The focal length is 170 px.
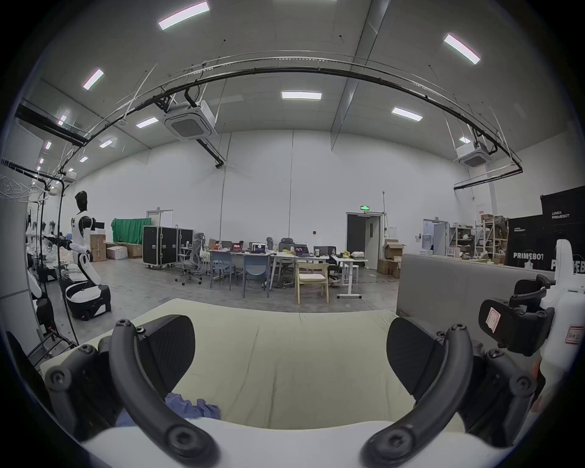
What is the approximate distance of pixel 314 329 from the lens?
1.05 meters

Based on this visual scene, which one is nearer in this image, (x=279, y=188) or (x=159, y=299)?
(x=159, y=299)

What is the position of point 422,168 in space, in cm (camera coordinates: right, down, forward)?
(609.7, -309.2, 626.9)

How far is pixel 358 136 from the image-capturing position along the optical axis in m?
6.27

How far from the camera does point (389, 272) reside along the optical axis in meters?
5.37

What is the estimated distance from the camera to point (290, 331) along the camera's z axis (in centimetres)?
102.8

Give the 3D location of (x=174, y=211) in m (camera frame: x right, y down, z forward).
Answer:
(-4.966, -0.961, 6.168)

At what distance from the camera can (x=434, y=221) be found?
6.35 metres

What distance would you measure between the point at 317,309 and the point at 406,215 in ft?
19.77

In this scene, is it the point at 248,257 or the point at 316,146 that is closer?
the point at 248,257

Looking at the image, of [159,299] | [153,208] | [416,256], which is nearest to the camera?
[416,256]

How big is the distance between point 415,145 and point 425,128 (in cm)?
144.4

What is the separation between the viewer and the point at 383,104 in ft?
13.64

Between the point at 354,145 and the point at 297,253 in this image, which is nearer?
the point at 297,253

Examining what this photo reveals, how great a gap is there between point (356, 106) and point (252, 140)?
4180 mm

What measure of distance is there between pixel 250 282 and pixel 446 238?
9269 millimetres

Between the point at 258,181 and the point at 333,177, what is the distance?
2.82 m

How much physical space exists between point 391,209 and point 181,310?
7215 millimetres

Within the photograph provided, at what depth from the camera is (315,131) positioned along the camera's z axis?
6285mm

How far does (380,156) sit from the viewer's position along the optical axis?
6257mm

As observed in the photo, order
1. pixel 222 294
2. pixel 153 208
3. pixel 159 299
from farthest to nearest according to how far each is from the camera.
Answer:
pixel 153 208, pixel 222 294, pixel 159 299

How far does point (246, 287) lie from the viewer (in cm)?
364.9

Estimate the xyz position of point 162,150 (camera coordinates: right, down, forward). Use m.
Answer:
(-6.331, -4.084, 6.233)
